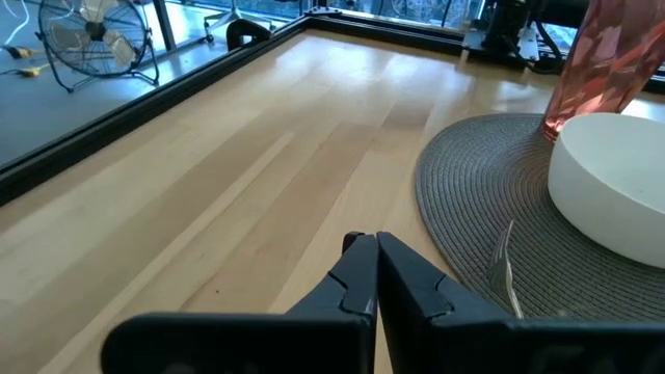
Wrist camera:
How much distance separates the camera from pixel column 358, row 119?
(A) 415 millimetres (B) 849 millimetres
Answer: A
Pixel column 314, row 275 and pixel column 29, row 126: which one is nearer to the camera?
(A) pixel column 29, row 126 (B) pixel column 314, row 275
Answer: B
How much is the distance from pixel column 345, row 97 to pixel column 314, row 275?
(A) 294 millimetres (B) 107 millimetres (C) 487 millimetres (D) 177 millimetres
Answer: A
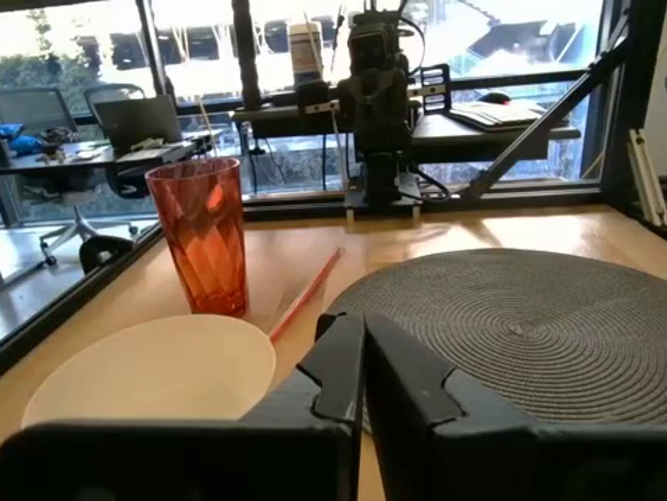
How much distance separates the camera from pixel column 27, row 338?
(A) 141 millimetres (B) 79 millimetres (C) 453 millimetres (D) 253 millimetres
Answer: C
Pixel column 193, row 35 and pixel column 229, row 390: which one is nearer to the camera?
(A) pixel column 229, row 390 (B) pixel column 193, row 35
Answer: A
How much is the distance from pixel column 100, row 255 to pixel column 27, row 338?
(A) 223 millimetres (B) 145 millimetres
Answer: A
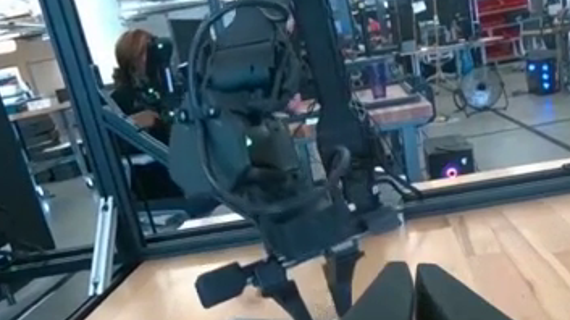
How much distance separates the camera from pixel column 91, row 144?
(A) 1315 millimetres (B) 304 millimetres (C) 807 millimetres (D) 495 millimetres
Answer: C
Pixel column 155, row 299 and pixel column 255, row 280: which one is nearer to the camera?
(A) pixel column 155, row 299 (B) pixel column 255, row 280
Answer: B
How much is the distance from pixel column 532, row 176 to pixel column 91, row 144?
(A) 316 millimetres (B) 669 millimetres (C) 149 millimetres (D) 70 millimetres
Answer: B
